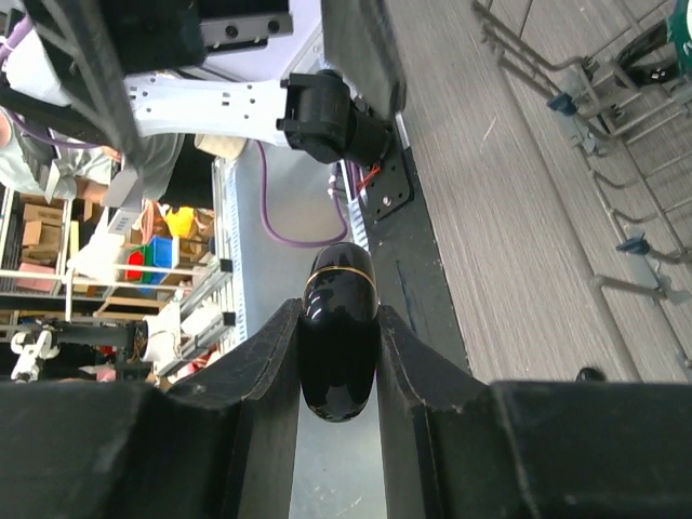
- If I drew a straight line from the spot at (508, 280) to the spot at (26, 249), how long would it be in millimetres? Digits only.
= 3669
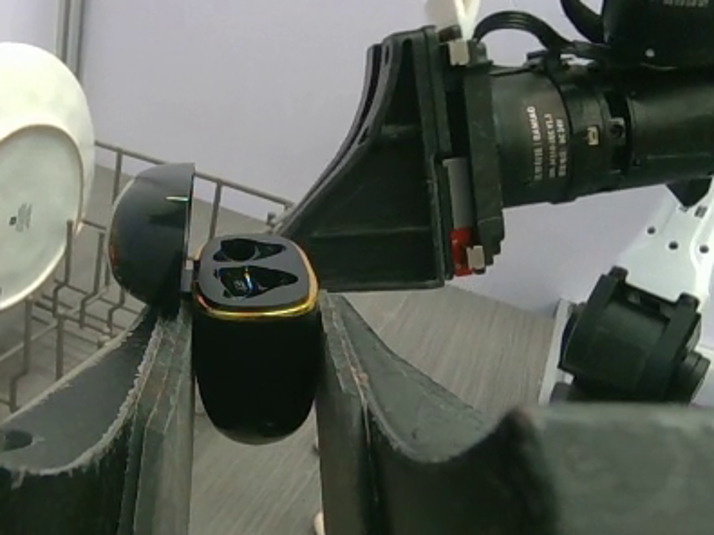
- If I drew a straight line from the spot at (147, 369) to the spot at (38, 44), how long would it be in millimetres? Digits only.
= 955
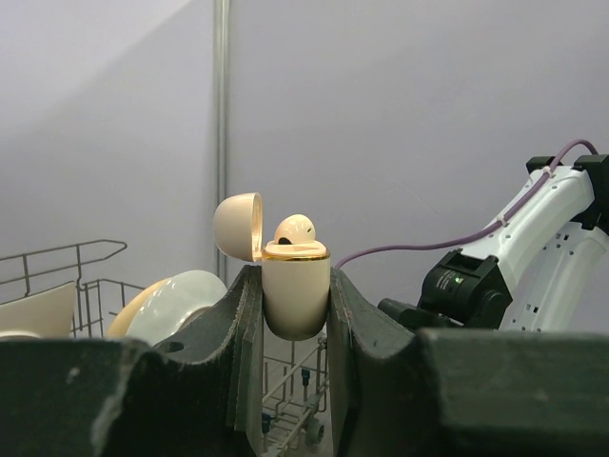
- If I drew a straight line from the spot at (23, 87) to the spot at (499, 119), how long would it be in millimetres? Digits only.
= 867
